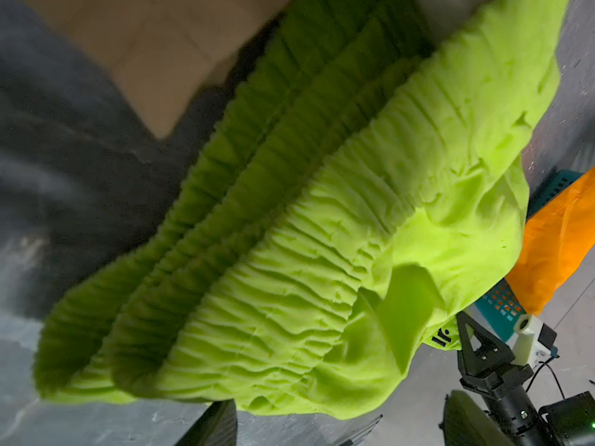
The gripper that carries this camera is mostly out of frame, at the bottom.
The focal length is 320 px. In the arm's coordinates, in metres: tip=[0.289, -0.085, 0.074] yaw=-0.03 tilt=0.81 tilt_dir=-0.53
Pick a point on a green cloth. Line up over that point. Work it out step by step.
Green cloth: at (344, 224)
Where the gripper would land: (222, 272)
Offset right in the image ≈ 0.020 m
Offset up in the image ≈ 0.048 m
Image right, in the arm's axes = (cos(yaw), sin(yaw)) = (cos(-0.03), sin(-0.03)) = (1.000, -0.030)
Image up, in the arm's axes = (-sin(yaw), cos(yaw)) = (0.030, 1.000)
Move = offset right · image right + offset up · image up = 0.020 · (1.000, -0.030) + 0.048 · (0.030, 1.000) = (0.021, 0.047) m
Target = tip + move = (0.289, -0.085) + (0.021, 0.047) = (0.310, -0.038) m
Distance to move = √(0.021² + 0.047²) = 0.051 m
Lined up to begin with (within 0.02 m)? 0.051 ≥ 0.02, so no
